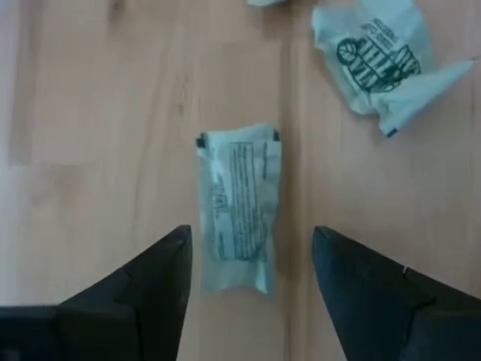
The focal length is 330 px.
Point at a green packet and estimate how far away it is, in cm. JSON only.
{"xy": [239, 151], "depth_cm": 11.3}
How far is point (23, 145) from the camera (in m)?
0.136
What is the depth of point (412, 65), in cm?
10.2
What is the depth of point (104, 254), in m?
0.125
